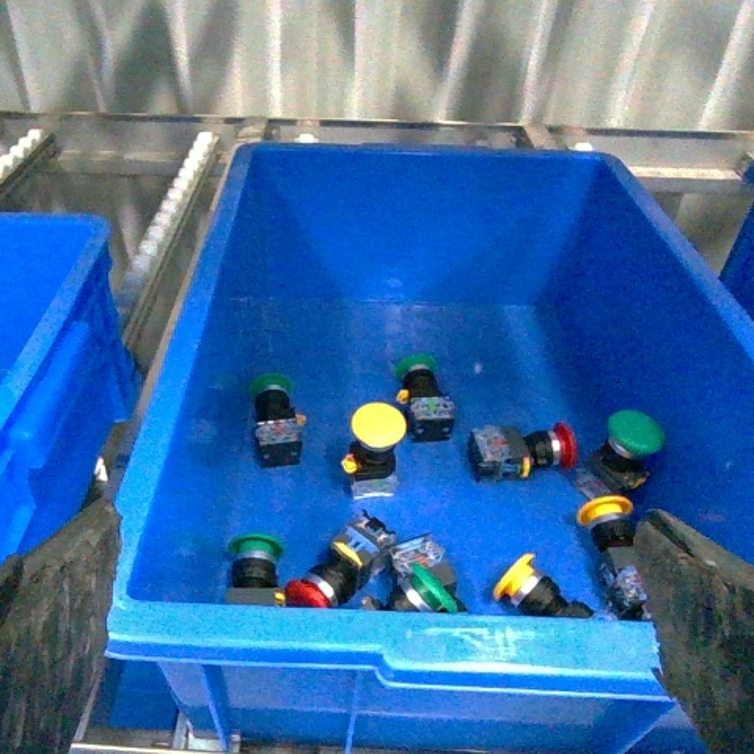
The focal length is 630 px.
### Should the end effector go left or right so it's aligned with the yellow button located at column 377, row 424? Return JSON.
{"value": "right"}

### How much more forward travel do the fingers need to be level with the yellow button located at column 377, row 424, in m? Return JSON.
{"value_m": 0.33}

